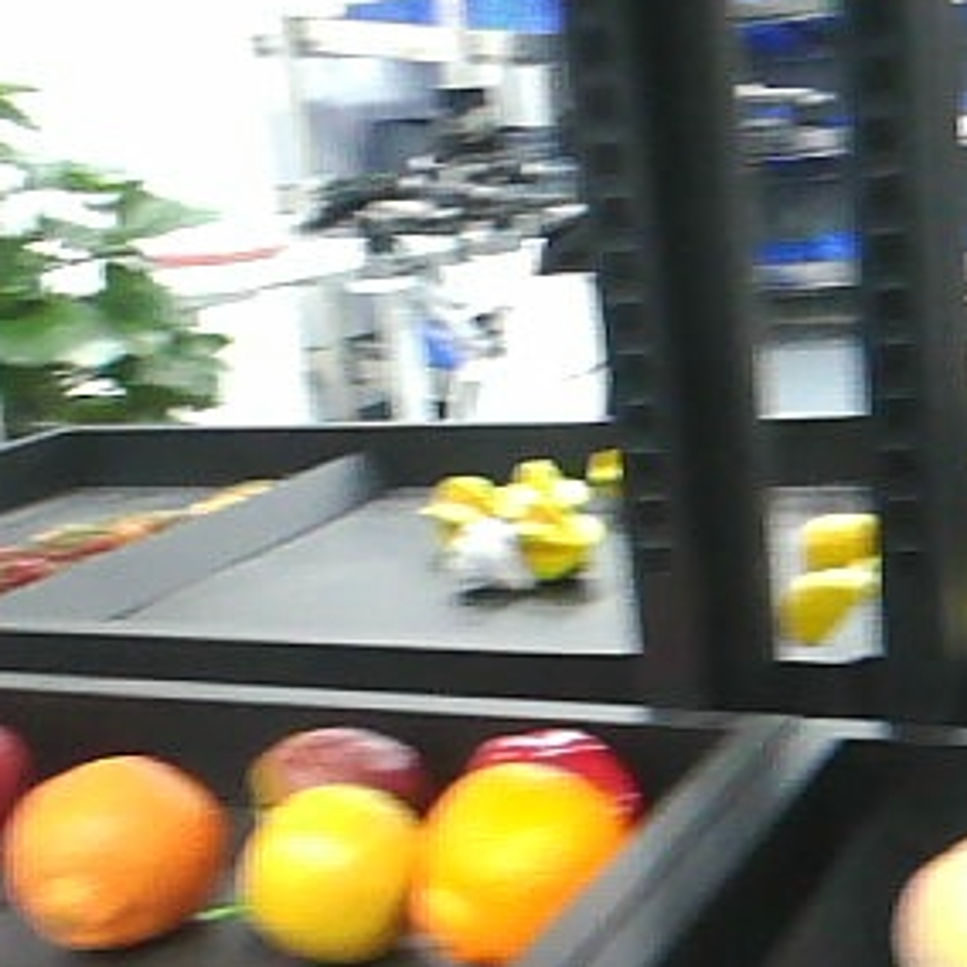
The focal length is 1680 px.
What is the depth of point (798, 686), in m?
0.93
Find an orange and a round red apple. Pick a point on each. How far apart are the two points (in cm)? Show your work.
Orange: at (114, 846), depth ≈ 79.1 cm
Round red apple: at (342, 754), depth ≈ 86.6 cm
Gap in the image plane ≈ 10.1 cm
Depth gap = 86.6 − 79.1 = 7.5 cm
Total distance = √(gap in the image plane² + depth gap²) = √(10.1² + 7.5²) = 12.6 cm
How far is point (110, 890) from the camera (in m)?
0.79
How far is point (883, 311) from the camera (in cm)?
77.5
